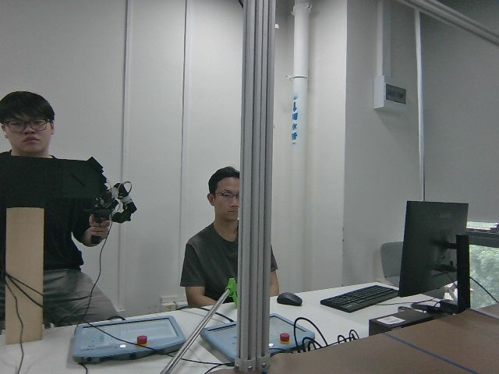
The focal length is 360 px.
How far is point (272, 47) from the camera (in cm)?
73.2
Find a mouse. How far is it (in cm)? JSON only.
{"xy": [286, 298], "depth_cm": 148.6}
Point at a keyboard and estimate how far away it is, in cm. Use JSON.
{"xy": [354, 300], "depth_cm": 151.0}
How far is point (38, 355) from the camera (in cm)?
96.4
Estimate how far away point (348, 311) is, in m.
1.402
